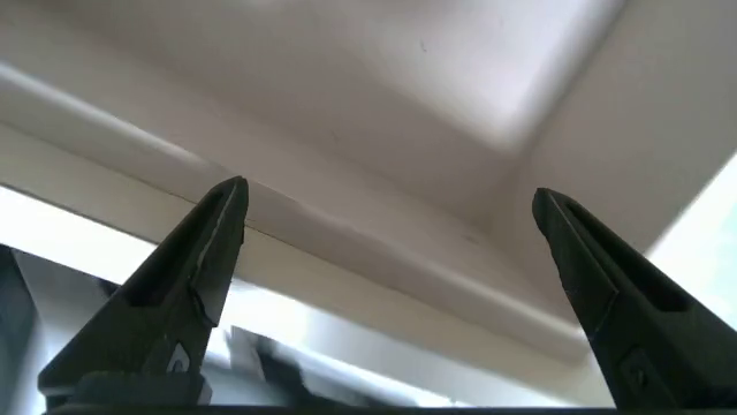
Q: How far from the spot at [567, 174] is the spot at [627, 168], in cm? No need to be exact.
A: 4
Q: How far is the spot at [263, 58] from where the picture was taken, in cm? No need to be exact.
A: 25
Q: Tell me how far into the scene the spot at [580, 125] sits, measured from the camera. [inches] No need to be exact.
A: 9
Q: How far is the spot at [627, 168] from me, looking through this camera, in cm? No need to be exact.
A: 19
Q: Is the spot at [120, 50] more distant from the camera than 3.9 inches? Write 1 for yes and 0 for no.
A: 1
